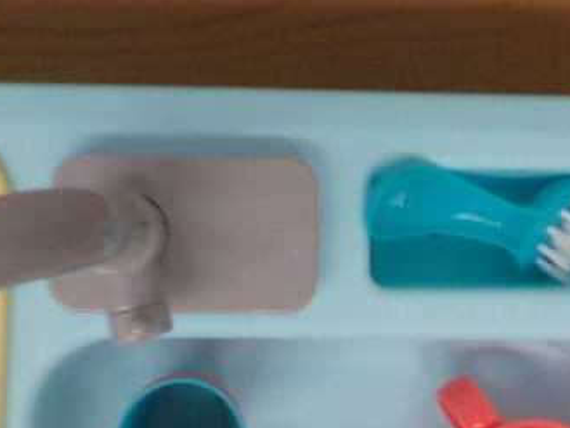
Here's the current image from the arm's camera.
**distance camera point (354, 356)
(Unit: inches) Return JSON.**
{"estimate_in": 16.1}

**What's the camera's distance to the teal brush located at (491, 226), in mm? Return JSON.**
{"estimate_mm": 360}

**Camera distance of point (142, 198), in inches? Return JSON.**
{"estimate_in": 11.6}

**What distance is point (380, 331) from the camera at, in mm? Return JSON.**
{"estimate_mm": 346}

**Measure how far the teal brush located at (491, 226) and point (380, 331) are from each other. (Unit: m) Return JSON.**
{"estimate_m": 0.054}

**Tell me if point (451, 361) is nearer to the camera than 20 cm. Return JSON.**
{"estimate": false}

